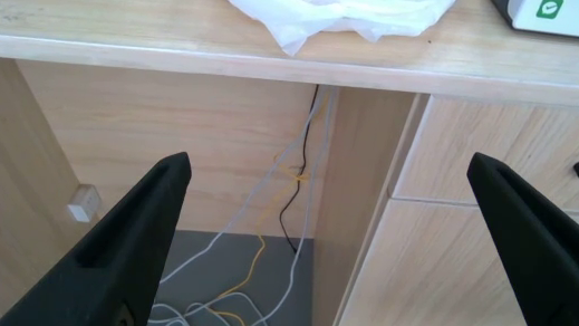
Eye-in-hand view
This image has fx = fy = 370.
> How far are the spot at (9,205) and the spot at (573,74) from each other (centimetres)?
106.3
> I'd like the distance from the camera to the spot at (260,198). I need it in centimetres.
114.6
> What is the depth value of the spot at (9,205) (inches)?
34.3
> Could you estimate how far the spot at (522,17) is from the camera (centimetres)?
32.5
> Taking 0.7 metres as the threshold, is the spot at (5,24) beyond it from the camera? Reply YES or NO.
NO
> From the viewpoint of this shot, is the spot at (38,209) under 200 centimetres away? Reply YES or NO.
YES
